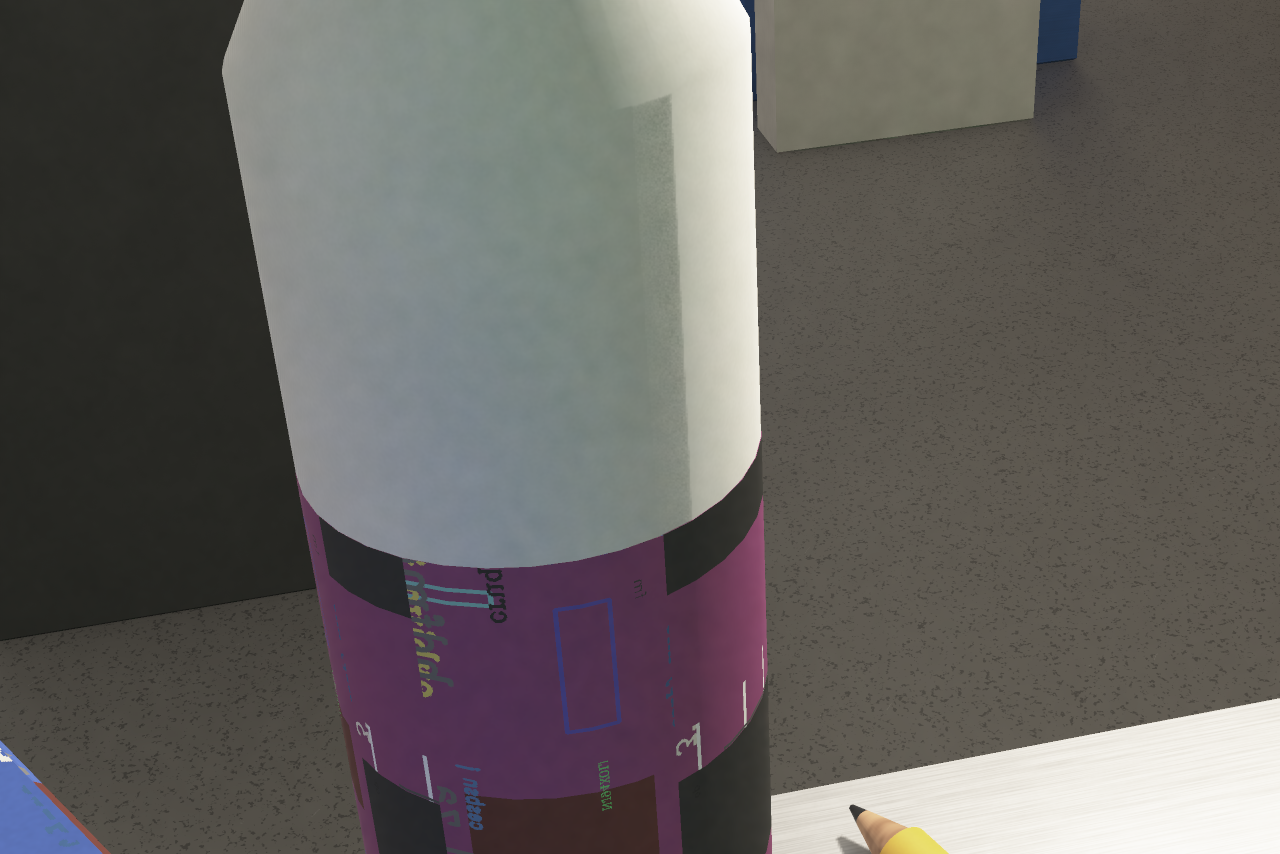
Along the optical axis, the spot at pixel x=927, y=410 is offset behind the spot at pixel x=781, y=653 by 1.1 ft.
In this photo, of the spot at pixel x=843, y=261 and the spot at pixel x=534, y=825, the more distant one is the spot at pixel x=843, y=261.
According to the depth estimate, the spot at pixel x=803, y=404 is 6.3 ft from the camera.
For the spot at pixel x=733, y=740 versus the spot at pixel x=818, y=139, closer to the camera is the spot at pixel x=733, y=740.
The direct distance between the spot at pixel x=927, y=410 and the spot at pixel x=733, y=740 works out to 5.2 ft.
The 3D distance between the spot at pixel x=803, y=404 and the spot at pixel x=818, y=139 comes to 2.5 ft.
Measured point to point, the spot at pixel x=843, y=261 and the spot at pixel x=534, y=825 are 6.4 ft apart.
